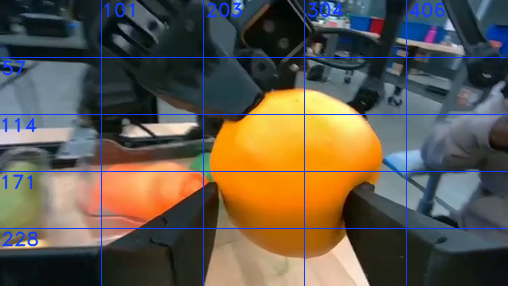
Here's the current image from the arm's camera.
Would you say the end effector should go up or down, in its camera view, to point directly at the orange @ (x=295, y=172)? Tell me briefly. Up from the camera's view.
